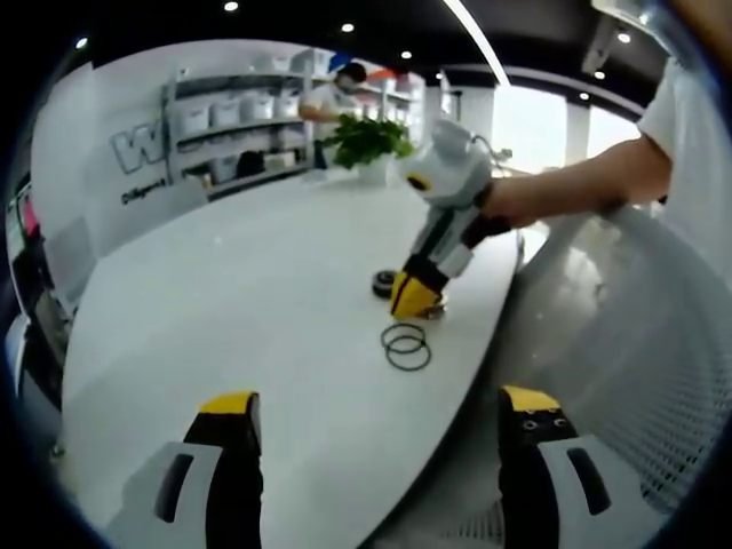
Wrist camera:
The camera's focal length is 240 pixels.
Measured from the camera, the spot at column 198, row 146 is 170.3 centimetres away.
Of the spot at column 464, row 302 and the spot at column 368, row 479, the camera is closer to the spot at column 368, row 479.
From the viewpoint of this photo, the spot at column 294, row 89 is 215.4 centimetres away.
